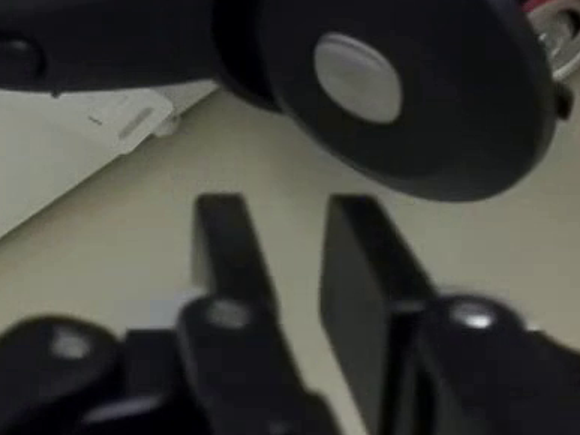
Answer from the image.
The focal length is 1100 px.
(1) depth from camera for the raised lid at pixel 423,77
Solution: 10.5 inches.
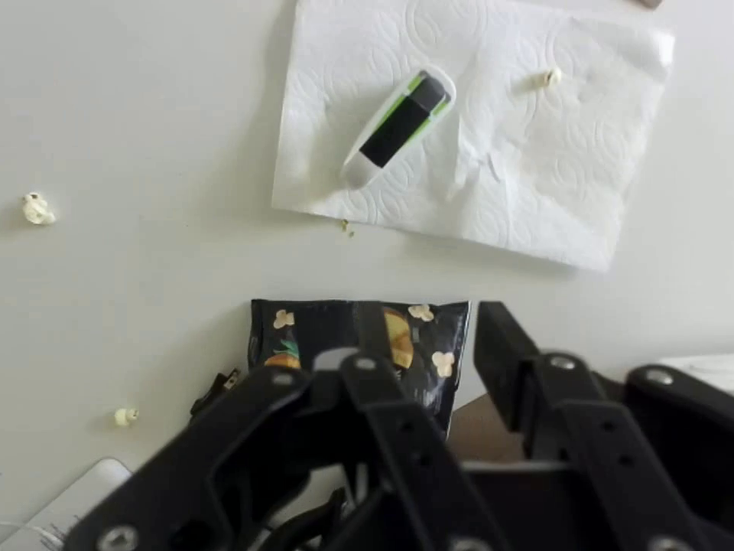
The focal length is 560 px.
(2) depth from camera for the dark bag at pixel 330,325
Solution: 17.2 inches.
